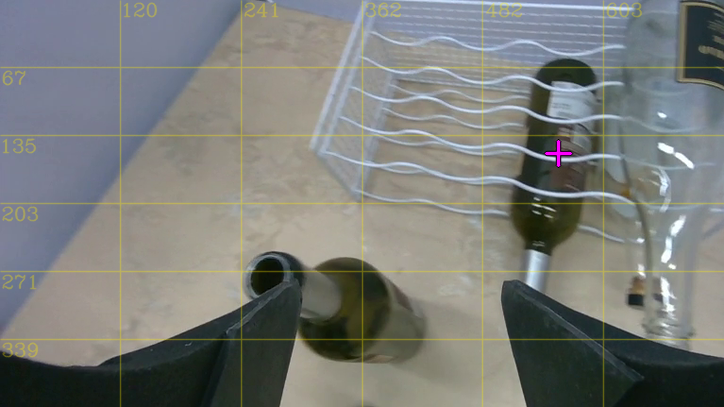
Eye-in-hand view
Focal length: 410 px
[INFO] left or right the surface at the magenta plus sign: right
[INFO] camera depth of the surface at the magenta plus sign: 41.7 centimetres
